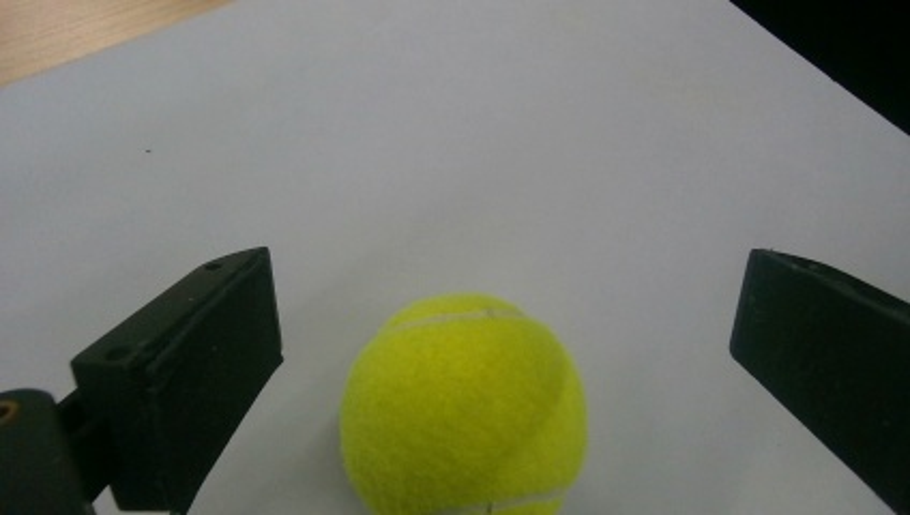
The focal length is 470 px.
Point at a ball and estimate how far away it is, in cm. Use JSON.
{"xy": [462, 406], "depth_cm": 9.8}
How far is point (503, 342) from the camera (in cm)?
10.7
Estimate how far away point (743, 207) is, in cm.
24.5
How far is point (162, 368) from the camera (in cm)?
5.9
